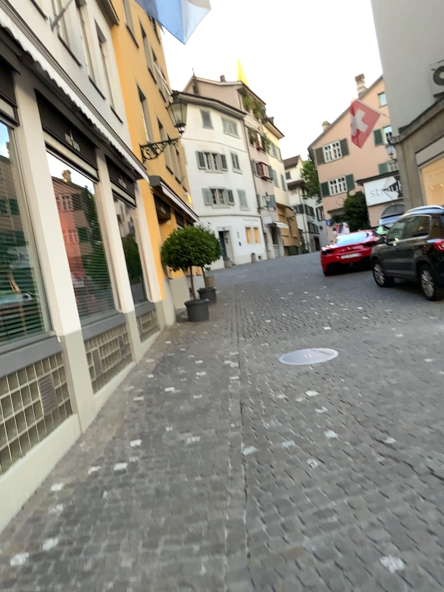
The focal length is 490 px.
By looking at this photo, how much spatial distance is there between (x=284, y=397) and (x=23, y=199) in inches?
120

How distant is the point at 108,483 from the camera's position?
11.1 ft

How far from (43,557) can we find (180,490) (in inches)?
34.6

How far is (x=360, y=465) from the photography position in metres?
3.08

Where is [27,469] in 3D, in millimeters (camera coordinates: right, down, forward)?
(-1311, 1221, 3318)

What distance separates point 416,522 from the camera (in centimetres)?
239

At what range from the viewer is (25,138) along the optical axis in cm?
447

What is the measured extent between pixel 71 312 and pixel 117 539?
2407 mm

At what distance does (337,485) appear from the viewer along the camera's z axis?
2.87 metres

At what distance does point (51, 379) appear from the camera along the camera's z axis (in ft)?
13.4

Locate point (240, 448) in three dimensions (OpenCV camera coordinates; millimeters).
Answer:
(145, 1175, 3609)

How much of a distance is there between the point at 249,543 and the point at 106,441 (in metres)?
2.06

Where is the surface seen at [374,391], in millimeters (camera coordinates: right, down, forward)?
(1373, 905, 4367)

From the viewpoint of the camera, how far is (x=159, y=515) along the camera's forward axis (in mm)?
2846

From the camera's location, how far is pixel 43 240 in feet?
14.9

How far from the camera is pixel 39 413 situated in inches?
150

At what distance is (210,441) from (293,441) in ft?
2.19
